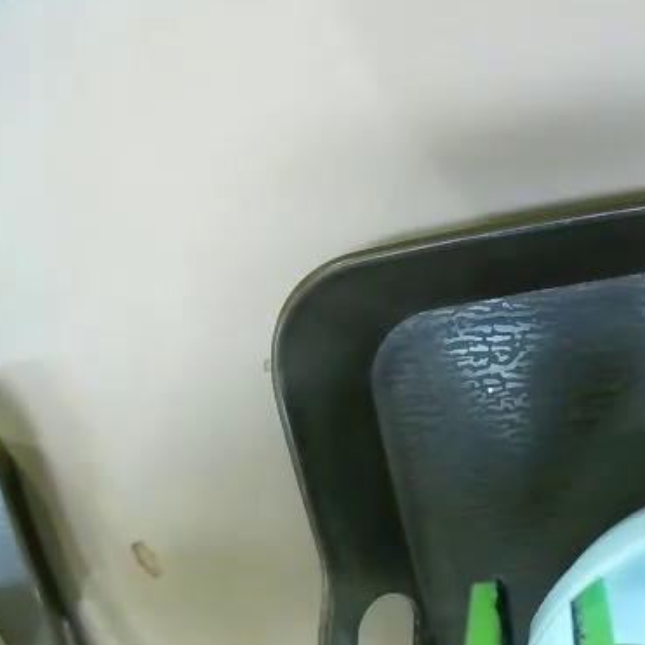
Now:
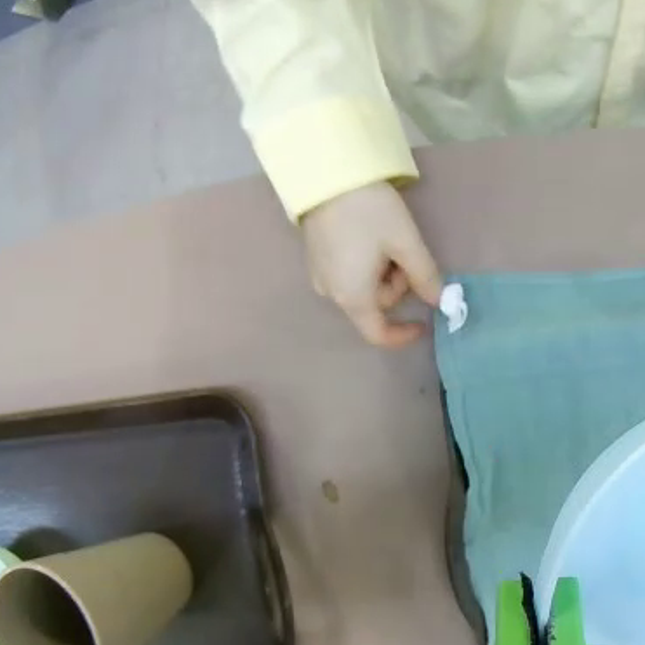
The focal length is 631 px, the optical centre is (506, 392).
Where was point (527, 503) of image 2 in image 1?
out of view
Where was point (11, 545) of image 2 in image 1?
out of view
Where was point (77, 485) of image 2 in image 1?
out of view
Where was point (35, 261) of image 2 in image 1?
out of view
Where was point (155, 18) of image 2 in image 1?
out of view
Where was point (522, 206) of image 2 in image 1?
out of view
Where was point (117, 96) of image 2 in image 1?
out of view
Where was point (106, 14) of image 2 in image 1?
out of view
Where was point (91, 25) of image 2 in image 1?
out of view
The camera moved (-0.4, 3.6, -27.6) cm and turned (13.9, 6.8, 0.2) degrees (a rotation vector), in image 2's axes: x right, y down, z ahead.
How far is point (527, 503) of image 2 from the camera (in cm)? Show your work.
Match in image 1: out of view, so can't triangulate
Depth ≈ 40.3 cm
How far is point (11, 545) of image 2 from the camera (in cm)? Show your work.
Match in image 1: out of view, so can't triangulate
Depth ≈ 37.6 cm
